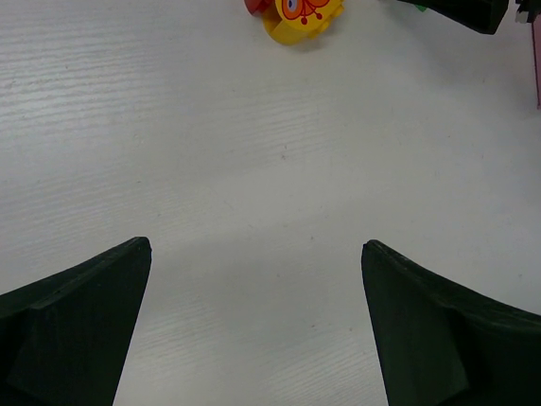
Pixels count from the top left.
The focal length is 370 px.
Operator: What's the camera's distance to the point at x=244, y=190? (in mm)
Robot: about 272 millimeters
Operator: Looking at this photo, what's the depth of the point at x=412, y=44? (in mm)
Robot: about 306 millimeters
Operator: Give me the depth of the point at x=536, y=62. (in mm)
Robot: about 345 millimeters
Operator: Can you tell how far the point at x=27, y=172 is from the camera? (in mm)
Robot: about 228 millimeters
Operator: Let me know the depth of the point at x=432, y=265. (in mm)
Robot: about 331 millimeters
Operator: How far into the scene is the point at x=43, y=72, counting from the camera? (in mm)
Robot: about 227 millimeters
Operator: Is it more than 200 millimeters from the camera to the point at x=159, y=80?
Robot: yes
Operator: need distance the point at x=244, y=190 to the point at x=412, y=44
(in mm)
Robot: about 187 millimeters
